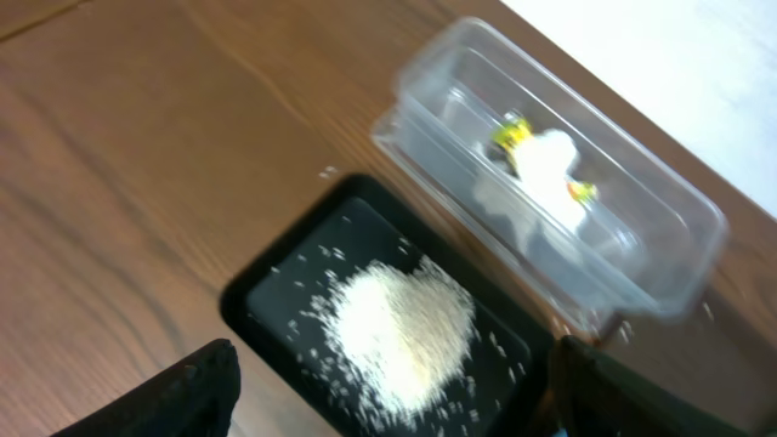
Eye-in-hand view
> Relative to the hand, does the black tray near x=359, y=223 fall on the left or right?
left
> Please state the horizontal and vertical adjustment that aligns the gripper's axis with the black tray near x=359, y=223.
left: 3.3 cm / down: 11.2 cm
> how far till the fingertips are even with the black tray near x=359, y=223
29.4 cm
